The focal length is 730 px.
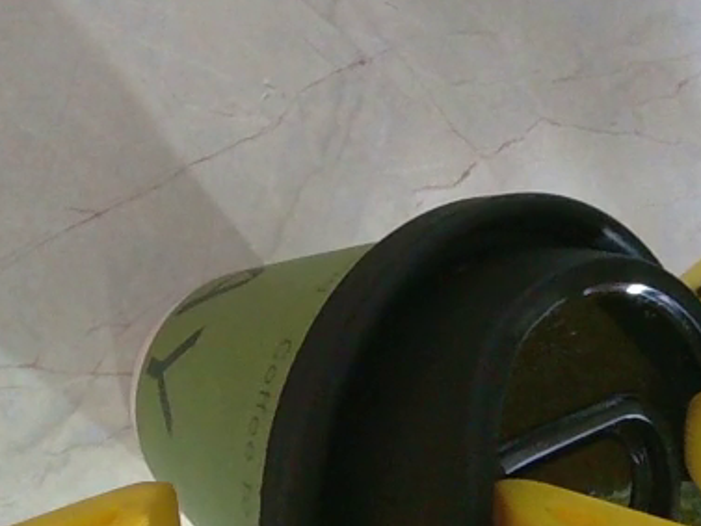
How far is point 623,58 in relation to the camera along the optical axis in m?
0.303

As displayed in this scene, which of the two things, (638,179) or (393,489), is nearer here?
(393,489)

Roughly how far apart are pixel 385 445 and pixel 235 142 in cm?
13.3

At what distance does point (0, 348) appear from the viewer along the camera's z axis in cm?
16.8

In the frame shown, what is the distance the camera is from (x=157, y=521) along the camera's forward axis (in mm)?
82

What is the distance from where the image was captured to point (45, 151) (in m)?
0.174

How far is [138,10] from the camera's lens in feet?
0.613

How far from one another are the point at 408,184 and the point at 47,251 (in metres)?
0.114

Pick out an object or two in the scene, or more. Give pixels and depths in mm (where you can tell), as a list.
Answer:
- black lid (382, 411): 90 mm
- takeout coffee (251, 428)

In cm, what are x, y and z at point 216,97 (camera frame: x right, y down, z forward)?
(-3.7, -4.6, 19.9)

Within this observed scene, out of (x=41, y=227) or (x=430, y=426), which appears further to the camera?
(x=41, y=227)

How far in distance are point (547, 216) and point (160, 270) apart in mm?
112

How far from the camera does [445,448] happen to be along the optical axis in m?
0.083

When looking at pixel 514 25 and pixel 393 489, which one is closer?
pixel 393 489

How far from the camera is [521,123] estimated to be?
268 mm

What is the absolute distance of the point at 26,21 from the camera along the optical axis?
6.74 inches

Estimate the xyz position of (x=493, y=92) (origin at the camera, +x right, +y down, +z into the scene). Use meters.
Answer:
(0.051, -0.061, 0.260)
